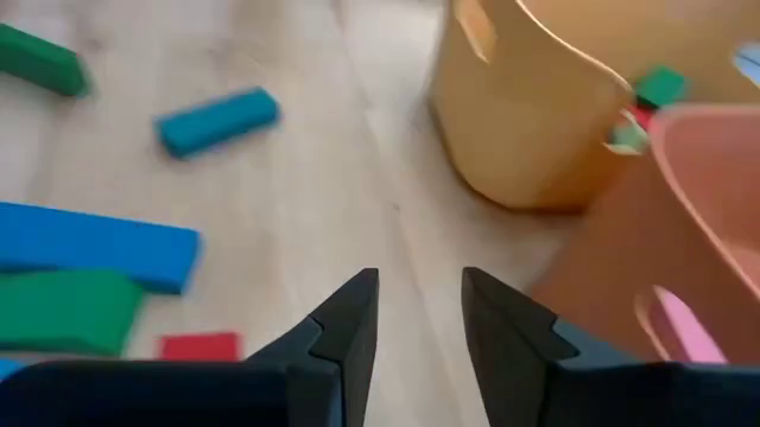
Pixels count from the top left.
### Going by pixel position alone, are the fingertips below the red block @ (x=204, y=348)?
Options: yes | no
no

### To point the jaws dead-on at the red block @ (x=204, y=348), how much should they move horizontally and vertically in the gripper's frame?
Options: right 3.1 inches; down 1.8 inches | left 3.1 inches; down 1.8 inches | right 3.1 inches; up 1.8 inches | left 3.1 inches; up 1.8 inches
left 3.1 inches; down 1.8 inches

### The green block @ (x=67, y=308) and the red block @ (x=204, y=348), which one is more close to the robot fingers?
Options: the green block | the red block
the red block

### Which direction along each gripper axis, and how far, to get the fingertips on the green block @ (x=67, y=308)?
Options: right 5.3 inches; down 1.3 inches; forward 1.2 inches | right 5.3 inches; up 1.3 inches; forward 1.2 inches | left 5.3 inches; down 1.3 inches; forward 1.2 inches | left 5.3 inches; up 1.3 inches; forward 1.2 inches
left 5.3 inches; down 1.3 inches; forward 1.2 inches

